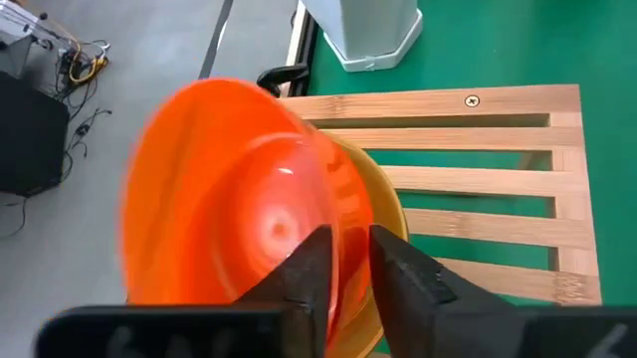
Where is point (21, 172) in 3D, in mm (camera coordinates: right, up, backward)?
(-1717, 56, -1825)

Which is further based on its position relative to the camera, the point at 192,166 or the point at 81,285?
the point at 81,285

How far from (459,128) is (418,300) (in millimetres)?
152

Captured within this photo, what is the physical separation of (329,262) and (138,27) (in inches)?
110.10

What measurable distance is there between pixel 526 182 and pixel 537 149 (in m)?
0.020

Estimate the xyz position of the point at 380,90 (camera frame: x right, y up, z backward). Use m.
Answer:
(0.076, 0.117, -0.413)

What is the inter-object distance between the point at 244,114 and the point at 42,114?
259.4cm

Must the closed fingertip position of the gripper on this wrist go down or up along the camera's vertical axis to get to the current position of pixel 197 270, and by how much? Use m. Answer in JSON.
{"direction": "down", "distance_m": 0.022}

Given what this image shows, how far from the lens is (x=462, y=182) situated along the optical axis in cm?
17.8

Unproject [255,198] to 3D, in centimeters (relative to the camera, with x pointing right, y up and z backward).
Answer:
(-3.0, -0.7, -14.7)

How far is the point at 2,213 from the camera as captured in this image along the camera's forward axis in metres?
2.121

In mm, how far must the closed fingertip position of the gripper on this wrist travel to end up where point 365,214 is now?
13

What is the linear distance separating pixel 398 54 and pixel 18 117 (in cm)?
240.1

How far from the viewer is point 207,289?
0.149 metres

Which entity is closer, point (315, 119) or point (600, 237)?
point (315, 119)

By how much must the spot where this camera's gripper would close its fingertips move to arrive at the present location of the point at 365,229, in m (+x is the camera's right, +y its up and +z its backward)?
(0.005, 0.003, -0.004)

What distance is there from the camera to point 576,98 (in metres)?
0.172

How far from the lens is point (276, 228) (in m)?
0.140

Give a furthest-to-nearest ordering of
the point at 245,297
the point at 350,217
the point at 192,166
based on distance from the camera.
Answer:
the point at 192,166
the point at 350,217
the point at 245,297

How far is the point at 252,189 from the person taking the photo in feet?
0.488

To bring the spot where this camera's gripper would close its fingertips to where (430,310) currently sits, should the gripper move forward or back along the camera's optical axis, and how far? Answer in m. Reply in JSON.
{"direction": "back", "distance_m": 0.052}

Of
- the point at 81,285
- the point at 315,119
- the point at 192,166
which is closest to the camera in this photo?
the point at 192,166

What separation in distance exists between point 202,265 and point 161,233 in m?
0.024

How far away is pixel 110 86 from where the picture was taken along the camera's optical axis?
217.2 cm

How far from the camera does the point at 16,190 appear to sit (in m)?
1.993

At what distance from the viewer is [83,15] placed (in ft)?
8.548

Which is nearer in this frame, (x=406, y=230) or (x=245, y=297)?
(x=245, y=297)
